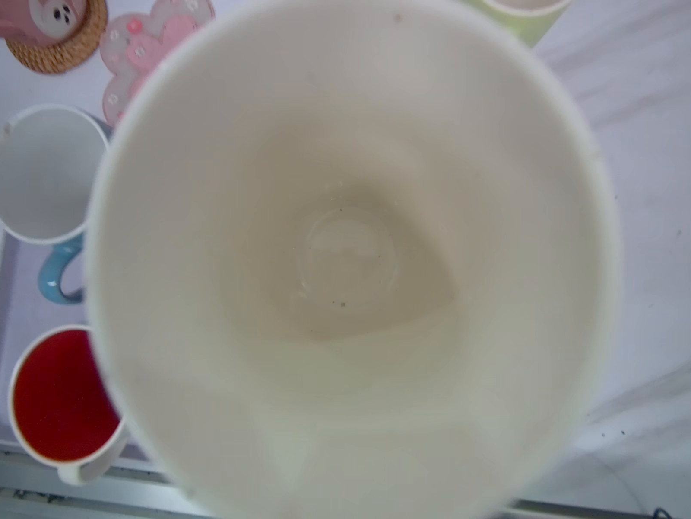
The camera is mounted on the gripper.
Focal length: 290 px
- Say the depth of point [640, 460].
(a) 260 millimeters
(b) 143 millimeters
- a
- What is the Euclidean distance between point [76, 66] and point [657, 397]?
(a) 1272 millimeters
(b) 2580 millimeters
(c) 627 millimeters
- c
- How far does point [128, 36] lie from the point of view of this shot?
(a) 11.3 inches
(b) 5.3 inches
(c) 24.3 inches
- a
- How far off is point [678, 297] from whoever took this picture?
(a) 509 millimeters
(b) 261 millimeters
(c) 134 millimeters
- b
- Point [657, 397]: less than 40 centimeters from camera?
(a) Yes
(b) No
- a
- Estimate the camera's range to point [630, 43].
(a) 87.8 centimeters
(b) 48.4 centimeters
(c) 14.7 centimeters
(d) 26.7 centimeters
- d
